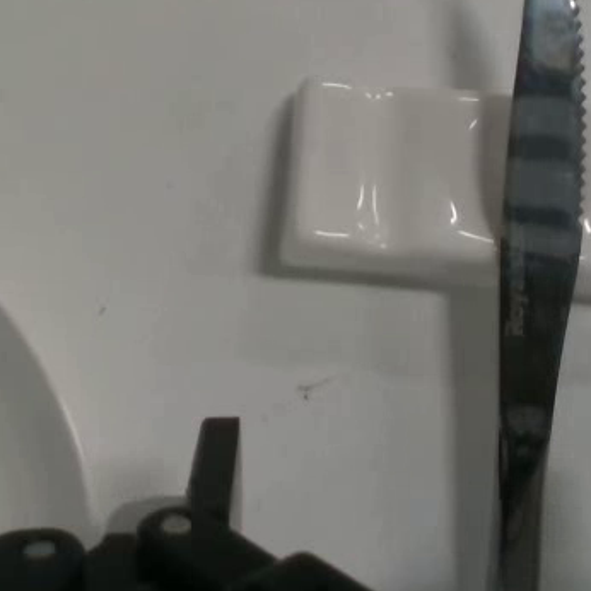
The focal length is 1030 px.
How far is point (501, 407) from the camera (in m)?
0.224
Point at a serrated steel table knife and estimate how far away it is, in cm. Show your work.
Location: (544, 169)
Endpoints: (499, 250), (577, 256)
Apparent size = √((577 − 499)² + (256 − 250)²) = 78 px
Physical size ≈ 1.7 cm
Depth = focal length × physical size / apparent size = 1030 × 1.7 / 78 = 22.4 cm
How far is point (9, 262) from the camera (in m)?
0.229
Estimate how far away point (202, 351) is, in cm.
22.8
